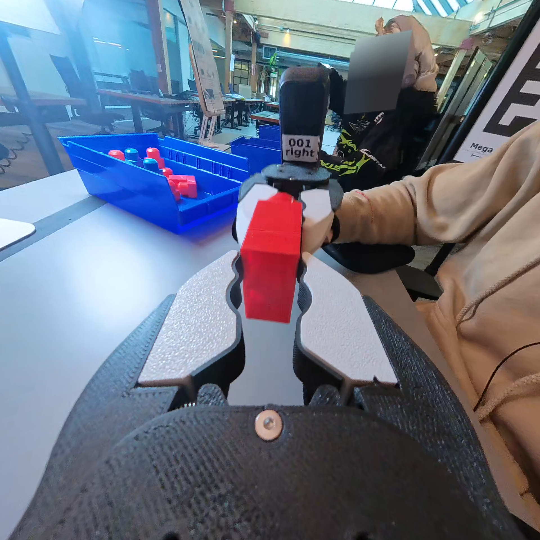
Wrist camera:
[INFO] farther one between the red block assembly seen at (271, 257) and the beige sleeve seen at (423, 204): The beige sleeve.
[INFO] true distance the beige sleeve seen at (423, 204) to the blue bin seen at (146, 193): 46 cm.
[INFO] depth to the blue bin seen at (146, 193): 37 cm.
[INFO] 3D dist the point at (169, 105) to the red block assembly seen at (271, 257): 376 cm.
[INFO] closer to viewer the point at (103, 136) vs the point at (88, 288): The point at (88, 288).
